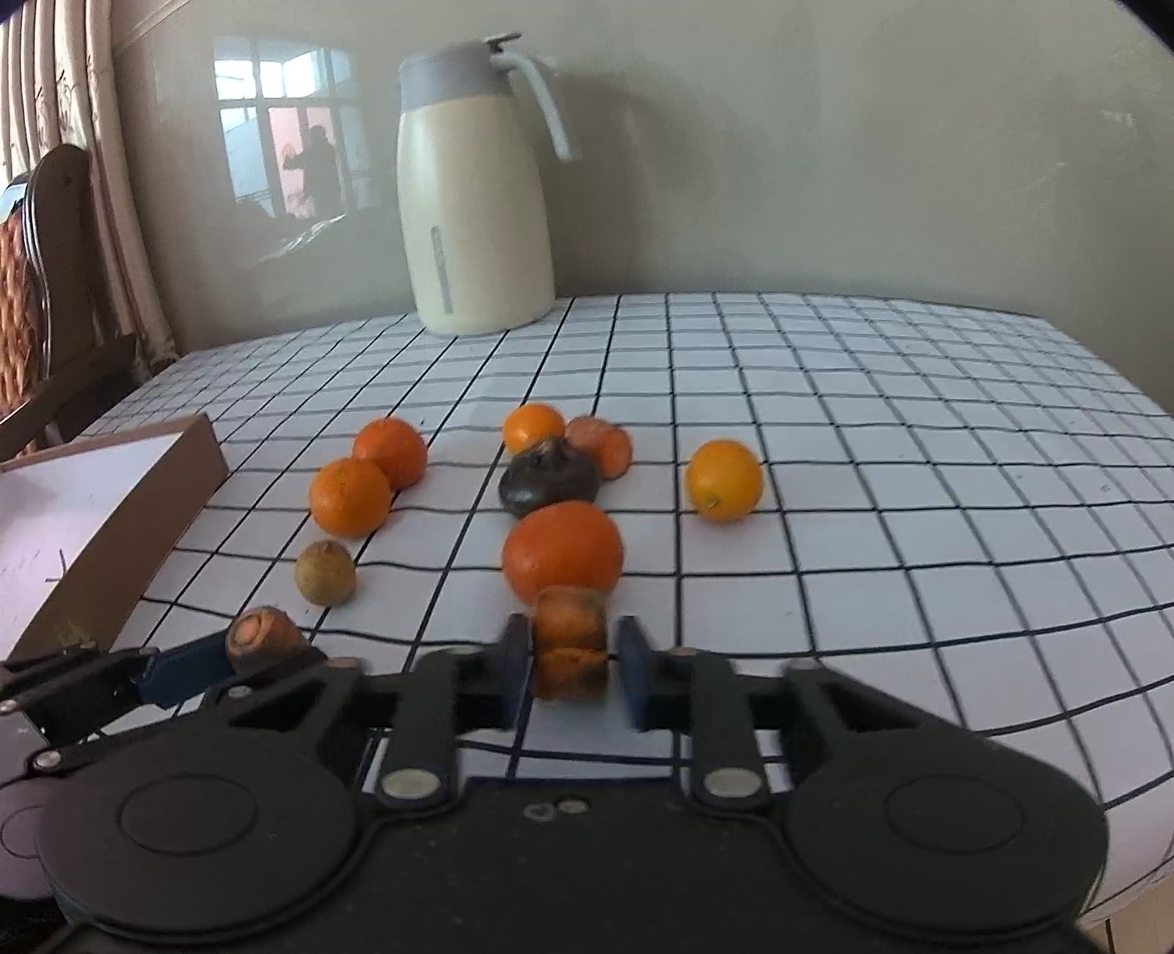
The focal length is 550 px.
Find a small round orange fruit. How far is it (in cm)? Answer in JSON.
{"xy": [723, 475], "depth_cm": 21.4}
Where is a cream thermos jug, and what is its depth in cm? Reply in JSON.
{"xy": [467, 173], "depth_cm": 38.5}
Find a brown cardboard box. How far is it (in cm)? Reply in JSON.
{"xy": [169, 505], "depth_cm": 24.8}
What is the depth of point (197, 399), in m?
0.451
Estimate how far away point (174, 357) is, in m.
0.650
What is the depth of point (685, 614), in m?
0.191
